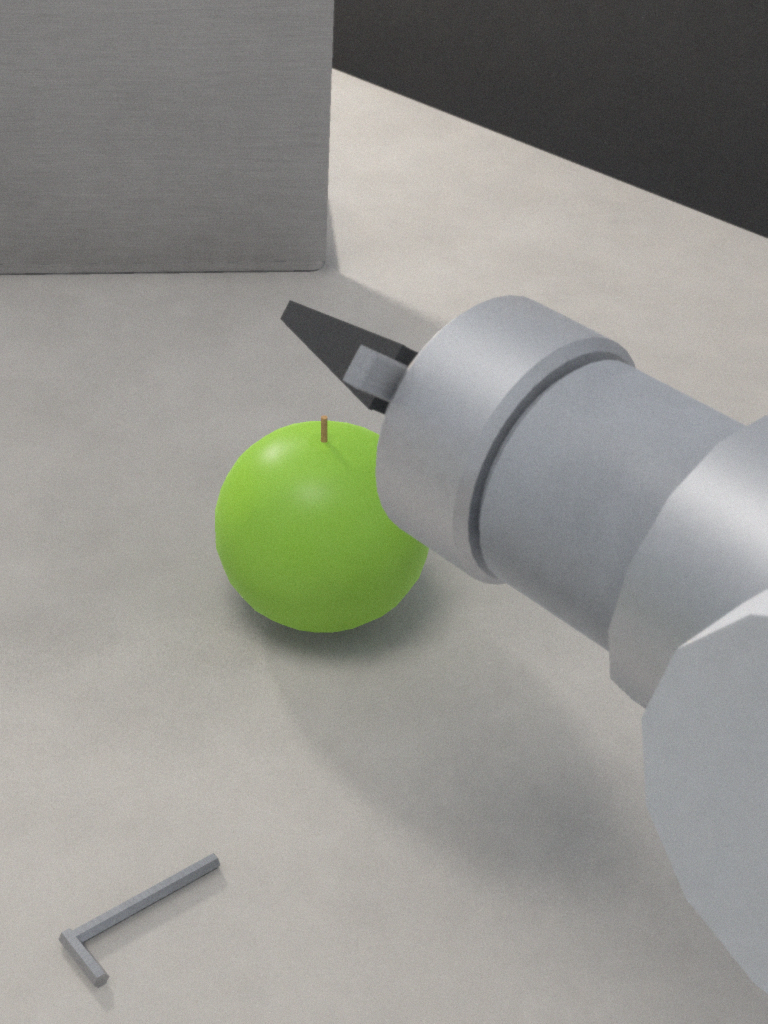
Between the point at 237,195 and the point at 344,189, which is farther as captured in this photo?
the point at 344,189

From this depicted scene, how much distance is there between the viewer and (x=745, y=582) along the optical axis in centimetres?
29.8

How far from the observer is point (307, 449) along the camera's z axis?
54.4 cm

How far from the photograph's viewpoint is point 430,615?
58.8 cm

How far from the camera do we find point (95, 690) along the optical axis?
0.55 metres

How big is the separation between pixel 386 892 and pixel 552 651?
0.14m

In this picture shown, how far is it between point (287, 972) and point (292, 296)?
1.485ft

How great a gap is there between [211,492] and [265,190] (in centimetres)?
21.6

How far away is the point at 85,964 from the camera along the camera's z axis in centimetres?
43.9

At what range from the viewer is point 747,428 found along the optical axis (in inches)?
12.62

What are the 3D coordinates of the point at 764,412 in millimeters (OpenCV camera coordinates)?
(186, -49, 728)

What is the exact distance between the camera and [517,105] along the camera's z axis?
113.1 cm

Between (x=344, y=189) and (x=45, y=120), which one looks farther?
(x=344, y=189)

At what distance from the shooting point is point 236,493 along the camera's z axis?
0.55 metres

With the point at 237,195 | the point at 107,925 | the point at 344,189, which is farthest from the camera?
the point at 344,189

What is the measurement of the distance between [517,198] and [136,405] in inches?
13.29

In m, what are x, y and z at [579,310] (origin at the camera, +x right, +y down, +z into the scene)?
(0.107, -0.110, 0.813)

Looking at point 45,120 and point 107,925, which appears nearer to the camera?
point 107,925

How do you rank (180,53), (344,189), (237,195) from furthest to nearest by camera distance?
(344,189) → (237,195) → (180,53)

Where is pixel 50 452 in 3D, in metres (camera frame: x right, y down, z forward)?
(-0.152, -0.027, 0.678)

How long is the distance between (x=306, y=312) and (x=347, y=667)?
0.19m

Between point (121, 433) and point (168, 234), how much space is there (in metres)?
0.17

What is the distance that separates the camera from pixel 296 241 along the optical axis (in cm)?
82.4
